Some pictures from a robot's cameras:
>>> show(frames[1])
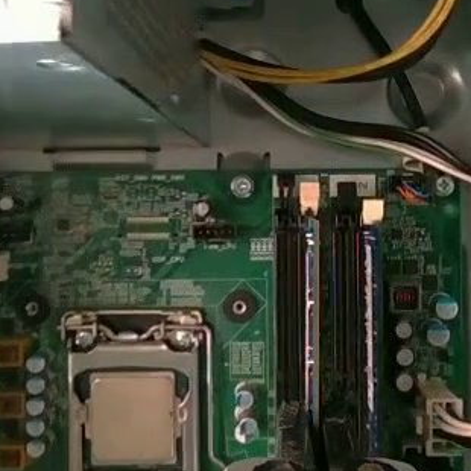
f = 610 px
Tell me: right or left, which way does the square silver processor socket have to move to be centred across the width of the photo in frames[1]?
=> right
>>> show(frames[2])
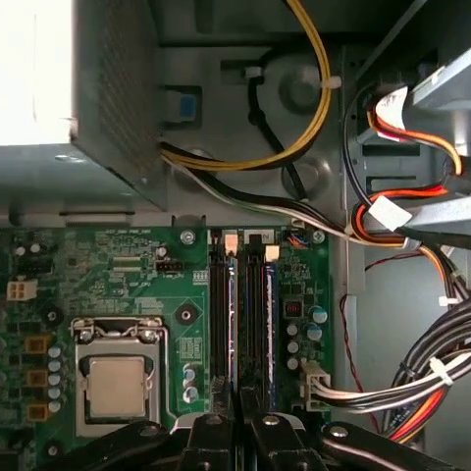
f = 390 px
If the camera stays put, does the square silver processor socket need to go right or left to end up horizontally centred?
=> right
